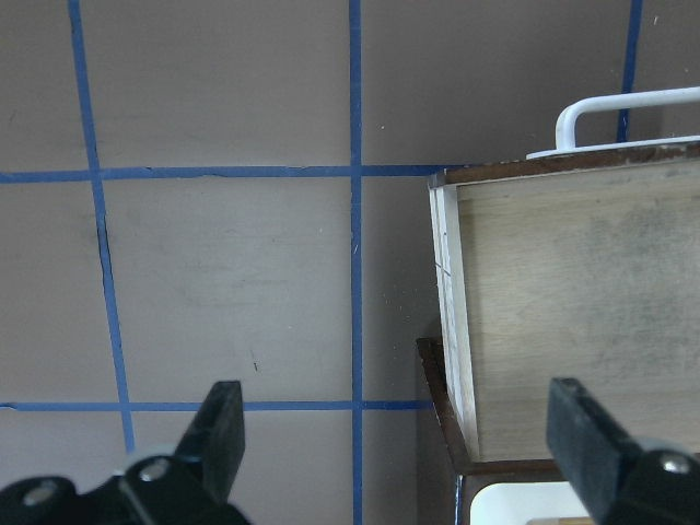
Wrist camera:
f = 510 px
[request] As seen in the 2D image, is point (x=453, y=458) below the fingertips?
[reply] Yes.
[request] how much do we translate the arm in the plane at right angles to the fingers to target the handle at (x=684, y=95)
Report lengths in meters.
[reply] Right: 0.19 m; up: 0.11 m.
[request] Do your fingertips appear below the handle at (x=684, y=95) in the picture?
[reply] Yes.
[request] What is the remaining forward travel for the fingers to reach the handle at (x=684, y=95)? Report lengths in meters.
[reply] 0.19 m.
